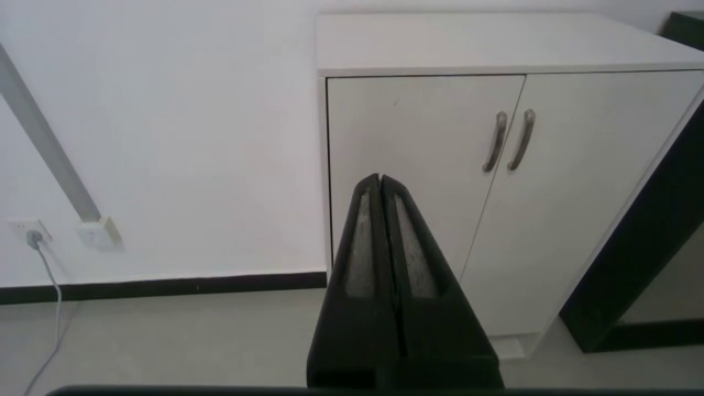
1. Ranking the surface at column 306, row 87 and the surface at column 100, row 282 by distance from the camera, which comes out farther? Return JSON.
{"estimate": "surface at column 100, row 282"}
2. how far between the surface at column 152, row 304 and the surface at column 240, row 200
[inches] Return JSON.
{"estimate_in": 17.3}
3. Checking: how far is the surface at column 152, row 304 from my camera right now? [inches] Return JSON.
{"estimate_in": 38.5}
